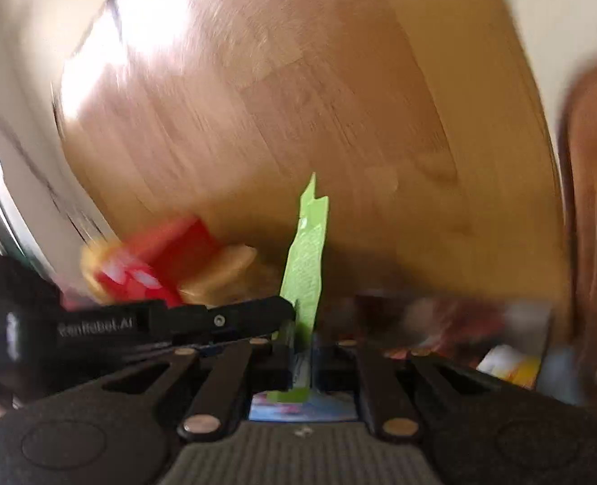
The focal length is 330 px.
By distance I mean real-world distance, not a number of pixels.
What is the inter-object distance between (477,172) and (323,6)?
0.188 meters

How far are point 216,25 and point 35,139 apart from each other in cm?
62.1

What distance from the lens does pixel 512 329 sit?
21.9cm

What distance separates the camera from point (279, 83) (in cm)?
28.7

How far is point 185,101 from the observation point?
0.353 meters

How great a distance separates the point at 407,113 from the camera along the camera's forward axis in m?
0.250

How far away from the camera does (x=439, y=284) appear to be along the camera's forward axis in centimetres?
33.0

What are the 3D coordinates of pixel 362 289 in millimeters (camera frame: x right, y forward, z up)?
(76, 386, -55)

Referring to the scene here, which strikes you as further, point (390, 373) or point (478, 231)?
point (478, 231)

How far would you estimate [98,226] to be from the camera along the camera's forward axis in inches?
27.19

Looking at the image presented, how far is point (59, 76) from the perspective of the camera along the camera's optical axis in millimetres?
449

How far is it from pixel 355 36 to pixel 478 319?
252mm

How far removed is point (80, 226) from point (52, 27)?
18.07 inches

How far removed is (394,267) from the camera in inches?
13.72

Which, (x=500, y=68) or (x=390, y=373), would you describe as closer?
(x=390, y=373)

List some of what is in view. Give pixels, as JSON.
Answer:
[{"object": "green pouch", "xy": [305, 265]}]

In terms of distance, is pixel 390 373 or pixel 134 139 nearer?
pixel 390 373

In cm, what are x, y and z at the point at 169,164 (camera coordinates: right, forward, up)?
(-17.9, 43.3, 10.9)
